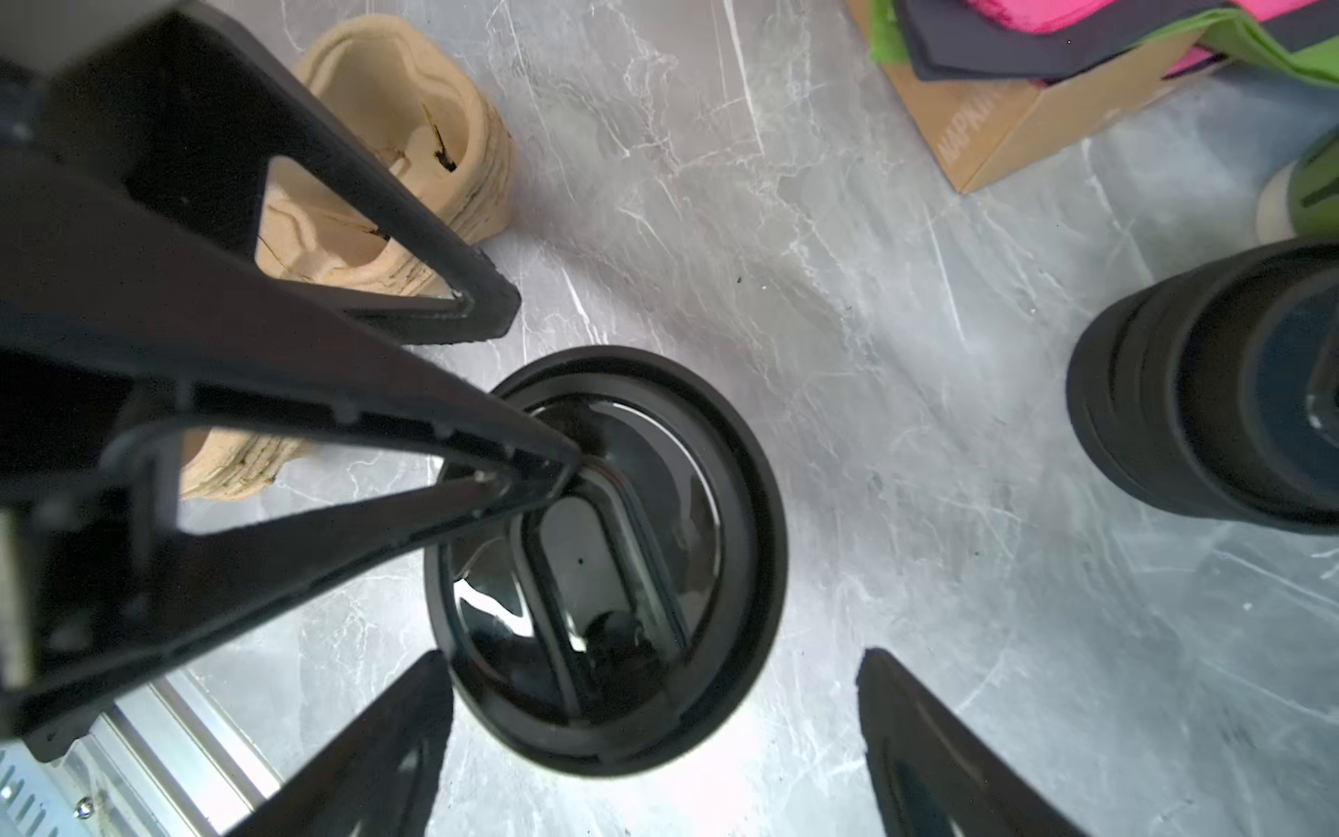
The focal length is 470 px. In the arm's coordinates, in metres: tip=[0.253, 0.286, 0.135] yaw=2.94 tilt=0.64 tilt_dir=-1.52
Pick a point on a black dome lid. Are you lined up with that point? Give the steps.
Black dome lid: pixel (609, 559)
Spot straight below the gripper: (648, 674)
Error right in the picture ≈ -0.008 m
Error up in the picture ≈ 0.022 m
Picture right, in the arm's axes = (cos(yaw), sin(yaw)) = (cos(2.94), sin(2.94)) = (-0.980, 0.200)
Picture up, in the arm's axes = (-sin(yaw), cos(yaw)) = (-0.200, -0.980)
Move = error right × picture right + error up × picture up = -0.008 × (-0.980, 0.200) + 0.022 × (-0.200, -0.980) = (0.003, -0.023) m
Target = tip + move = (0.253, 0.286) + (0.003, -0.023) = (0.256, 0.263) m
Distance to move = √(0.003² + (-0.023)²) = 0.023 m
Lined up (within 0.02 m)? 0.023 ≥ 0.02, so no
